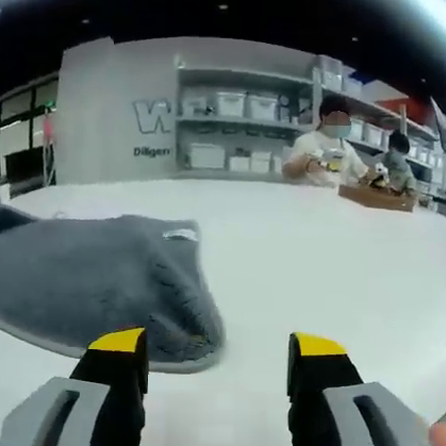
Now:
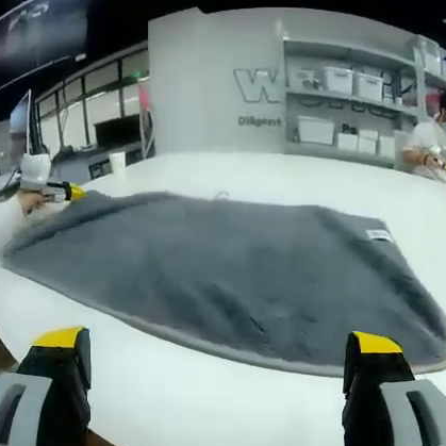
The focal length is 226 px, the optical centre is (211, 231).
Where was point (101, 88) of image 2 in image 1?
[15, 118]
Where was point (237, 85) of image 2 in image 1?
[135, 116]
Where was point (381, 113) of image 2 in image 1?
[276, 134]
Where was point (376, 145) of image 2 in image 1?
[269, 165]
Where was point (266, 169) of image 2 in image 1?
[123, 193]
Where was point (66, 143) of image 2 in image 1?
out of view
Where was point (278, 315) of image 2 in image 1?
[23, 294]
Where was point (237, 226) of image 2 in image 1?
[48, 237]
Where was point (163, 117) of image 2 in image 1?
[65, 150]
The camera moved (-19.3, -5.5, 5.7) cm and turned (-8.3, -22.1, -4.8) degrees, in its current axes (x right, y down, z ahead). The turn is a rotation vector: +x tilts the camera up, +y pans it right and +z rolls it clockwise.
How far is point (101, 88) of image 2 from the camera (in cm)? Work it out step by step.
In image 1: (15, 118)
Lens distortion: too large to triangulate
Depth by eye ≈ 320.6 cm
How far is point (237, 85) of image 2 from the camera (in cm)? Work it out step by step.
In image 1: (135, 116)
Lens distortion: too large to triangulate
Depth by eye ≈ 234.2 cm
